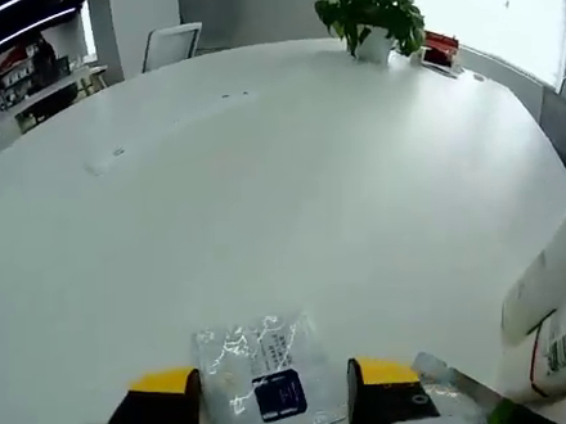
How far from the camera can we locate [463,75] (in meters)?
0.933

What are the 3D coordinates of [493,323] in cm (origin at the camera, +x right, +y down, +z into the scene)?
(13.7, 6.6, 12.4)

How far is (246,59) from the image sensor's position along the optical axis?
0.710m

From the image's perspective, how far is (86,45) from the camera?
362.7 centimetres

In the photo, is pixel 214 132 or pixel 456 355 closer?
pixel 456 355

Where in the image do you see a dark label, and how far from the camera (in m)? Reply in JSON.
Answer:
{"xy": [265, 380], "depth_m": 0.110}

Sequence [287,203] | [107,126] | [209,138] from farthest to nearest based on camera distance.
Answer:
[107,126], [209,138], [287,203]

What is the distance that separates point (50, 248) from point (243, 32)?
3.074 metres

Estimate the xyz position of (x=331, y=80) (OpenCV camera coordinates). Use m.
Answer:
(0.100, -0.271, 0.505)

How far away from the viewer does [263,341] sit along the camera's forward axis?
0.413ft

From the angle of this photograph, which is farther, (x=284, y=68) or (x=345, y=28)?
(x=345, y=28)

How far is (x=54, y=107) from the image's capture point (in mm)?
1916

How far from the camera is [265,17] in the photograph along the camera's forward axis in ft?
7.412

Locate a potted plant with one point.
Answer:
(371, 12)

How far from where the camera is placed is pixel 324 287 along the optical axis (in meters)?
0.151

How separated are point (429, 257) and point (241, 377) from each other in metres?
0.141

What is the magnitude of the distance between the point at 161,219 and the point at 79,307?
0.093 metres

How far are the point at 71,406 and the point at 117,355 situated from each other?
0.047 m

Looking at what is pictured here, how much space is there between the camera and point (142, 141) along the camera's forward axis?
307 millimetres
